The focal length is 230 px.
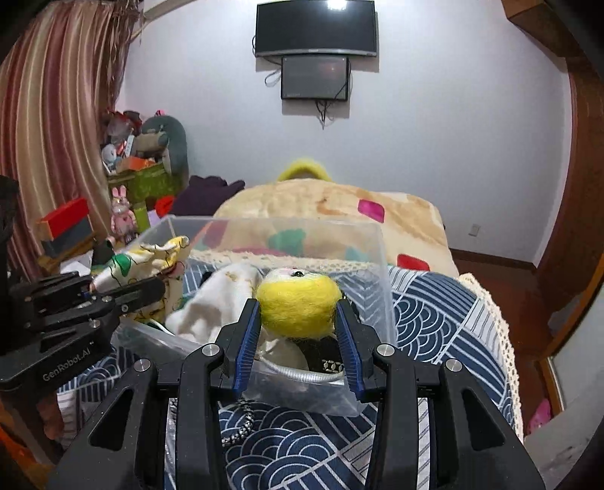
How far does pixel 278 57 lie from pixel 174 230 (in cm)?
143.8

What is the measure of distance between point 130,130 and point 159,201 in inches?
38.89

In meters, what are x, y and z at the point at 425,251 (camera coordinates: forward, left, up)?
(0.541, -0.340, -0.005)

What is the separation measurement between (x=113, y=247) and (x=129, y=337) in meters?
0.997

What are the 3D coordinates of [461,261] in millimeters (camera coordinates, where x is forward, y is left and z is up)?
(1486, -1299, -91)

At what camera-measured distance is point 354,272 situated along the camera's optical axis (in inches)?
10.35

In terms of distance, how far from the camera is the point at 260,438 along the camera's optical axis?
121 mm

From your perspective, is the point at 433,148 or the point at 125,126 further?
the point at 125,126

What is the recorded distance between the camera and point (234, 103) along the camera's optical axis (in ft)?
4.293

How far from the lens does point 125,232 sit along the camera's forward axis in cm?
86.5

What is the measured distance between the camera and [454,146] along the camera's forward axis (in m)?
1.131

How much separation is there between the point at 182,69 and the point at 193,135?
0.574 meters

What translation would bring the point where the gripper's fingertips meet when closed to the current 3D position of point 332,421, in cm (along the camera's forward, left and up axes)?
(0.1, -2.5, -8.4)

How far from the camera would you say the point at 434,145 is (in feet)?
3.847

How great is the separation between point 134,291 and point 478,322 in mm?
286

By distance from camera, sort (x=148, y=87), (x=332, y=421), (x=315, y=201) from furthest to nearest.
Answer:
(x=148, y=87)
(x=315, y=201)
(x=332, y=421)

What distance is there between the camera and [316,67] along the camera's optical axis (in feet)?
3.405

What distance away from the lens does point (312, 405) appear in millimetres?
127

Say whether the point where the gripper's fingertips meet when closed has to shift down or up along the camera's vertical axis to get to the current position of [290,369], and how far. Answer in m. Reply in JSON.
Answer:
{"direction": "down", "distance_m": 0.021}

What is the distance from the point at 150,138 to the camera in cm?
133.4

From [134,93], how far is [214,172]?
115.2cm

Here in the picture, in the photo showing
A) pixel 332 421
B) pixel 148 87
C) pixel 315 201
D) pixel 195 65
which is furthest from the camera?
pixel 148 87

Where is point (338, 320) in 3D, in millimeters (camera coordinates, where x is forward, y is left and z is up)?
(105, -20, -33)

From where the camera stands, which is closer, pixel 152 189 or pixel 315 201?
pixel 315 201

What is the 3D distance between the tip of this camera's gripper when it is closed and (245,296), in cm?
3.4

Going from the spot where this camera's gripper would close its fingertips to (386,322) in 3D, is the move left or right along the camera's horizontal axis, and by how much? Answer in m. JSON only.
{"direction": "right", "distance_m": 0.051}

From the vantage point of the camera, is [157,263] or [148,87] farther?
[148,87]
